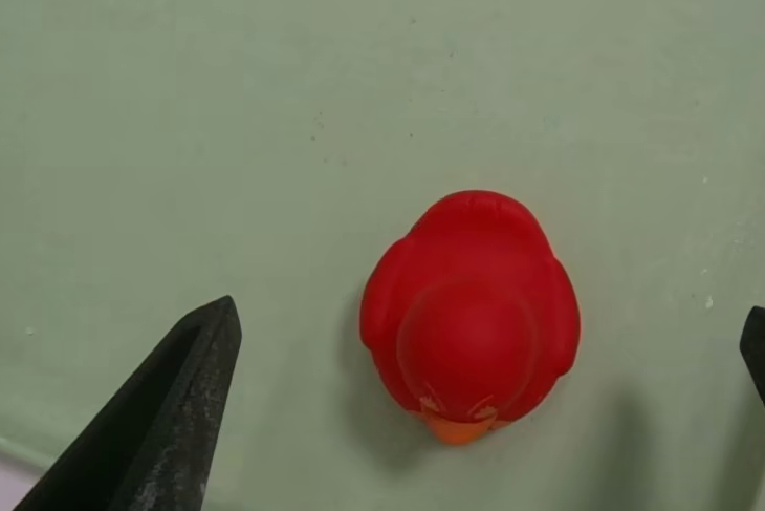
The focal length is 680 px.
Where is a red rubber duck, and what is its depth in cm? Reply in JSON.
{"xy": [470, 316], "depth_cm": 12.0}
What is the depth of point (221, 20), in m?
0.174
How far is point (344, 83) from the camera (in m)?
0.170
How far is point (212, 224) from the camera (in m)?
0.166
